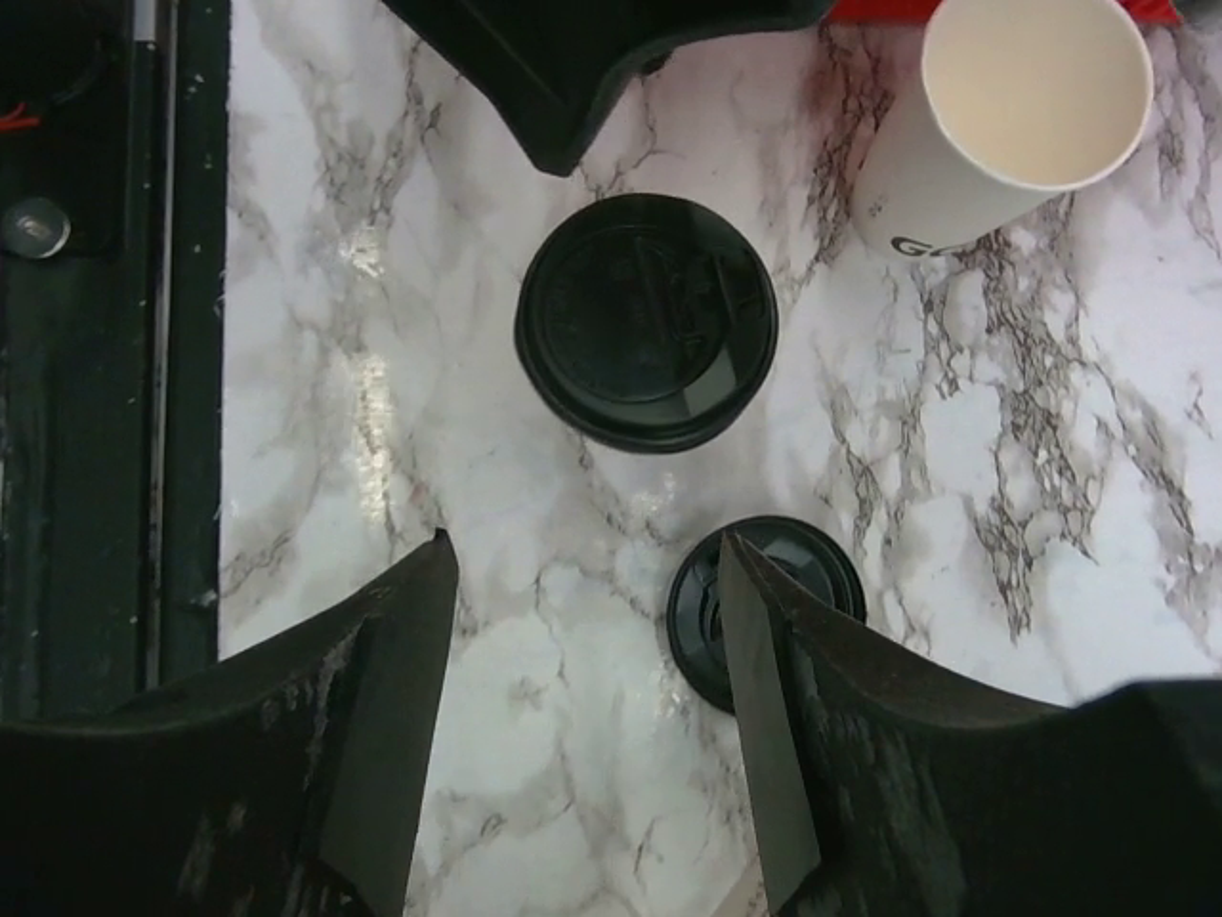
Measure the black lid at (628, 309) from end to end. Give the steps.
Actual size: about 8.7 cm
Opposite edges: (539, 250), (754, 393)
Apparent size = sqrt((754 - 539)^2 + (393 - 250)^2) = 258 px
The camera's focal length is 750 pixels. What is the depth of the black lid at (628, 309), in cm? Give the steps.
Depth = focal length * actual size / apparent size = 750 * 8.7 / 258 = 25.3 cm
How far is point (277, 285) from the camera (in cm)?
36.3
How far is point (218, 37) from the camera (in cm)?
37.6
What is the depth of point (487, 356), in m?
0.36
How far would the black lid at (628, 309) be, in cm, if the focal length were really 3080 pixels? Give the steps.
Depth = focal length * actual size / apparent size = 3080 * 8.7 / 258 = 103.9 cm
